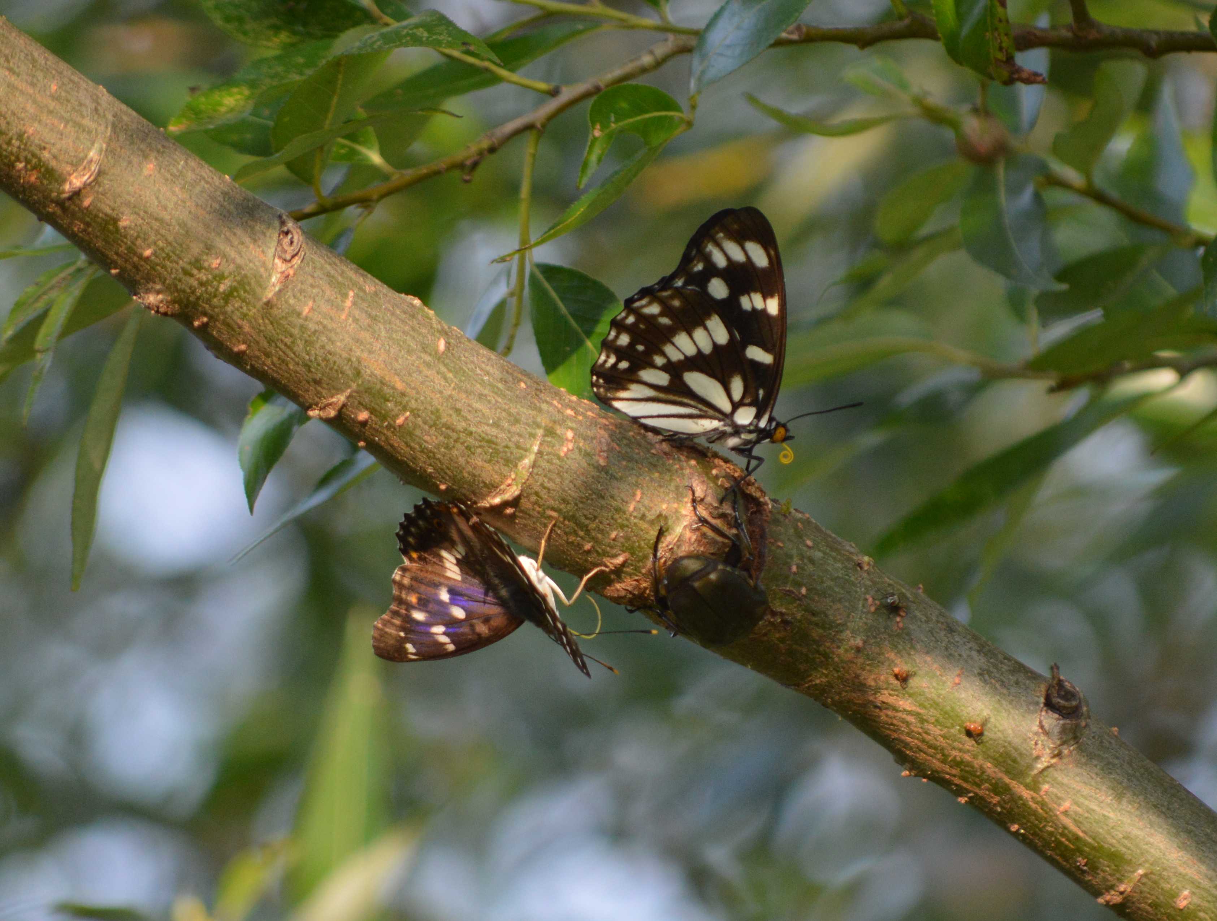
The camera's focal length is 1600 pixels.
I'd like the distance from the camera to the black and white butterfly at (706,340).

about 0.341 m

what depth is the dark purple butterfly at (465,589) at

about 0.295 m

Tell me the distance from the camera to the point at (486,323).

about 0.340 m

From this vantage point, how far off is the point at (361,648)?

about 0.283 m

